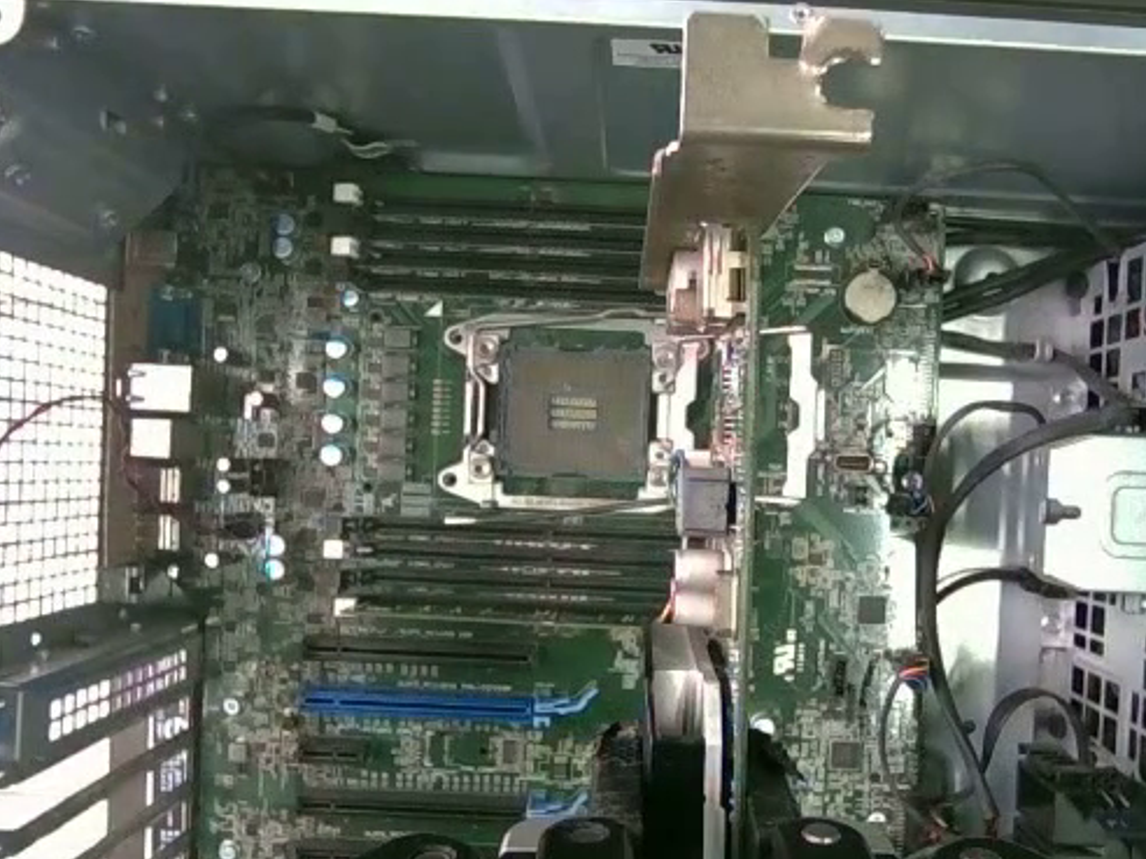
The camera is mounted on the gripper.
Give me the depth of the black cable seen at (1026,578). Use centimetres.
As far as I can tell, the black cable seen at (1026,578) is 37.3 centimetres from the camera.
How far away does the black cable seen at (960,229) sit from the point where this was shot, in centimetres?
In camera coordinates, the black cable seen at (960,229) has a depth of 36.8 centimetres.
